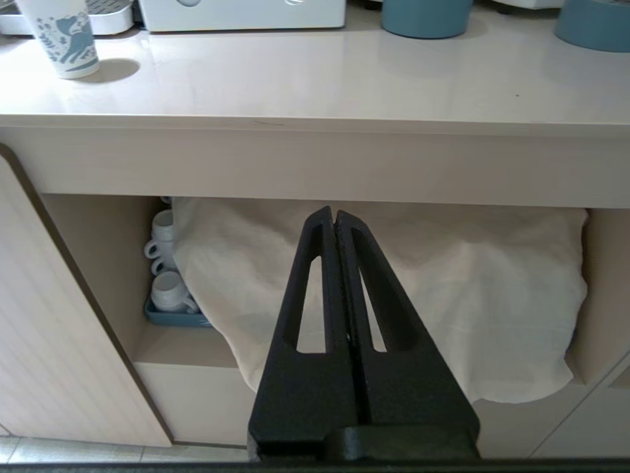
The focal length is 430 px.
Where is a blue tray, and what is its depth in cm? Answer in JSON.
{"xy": [167, 319], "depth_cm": 83.7}
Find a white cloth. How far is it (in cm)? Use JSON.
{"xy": [484, 260], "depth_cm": 69.3}
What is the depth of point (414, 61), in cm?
52.5
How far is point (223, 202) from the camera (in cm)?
78.7
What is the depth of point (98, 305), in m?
0.679
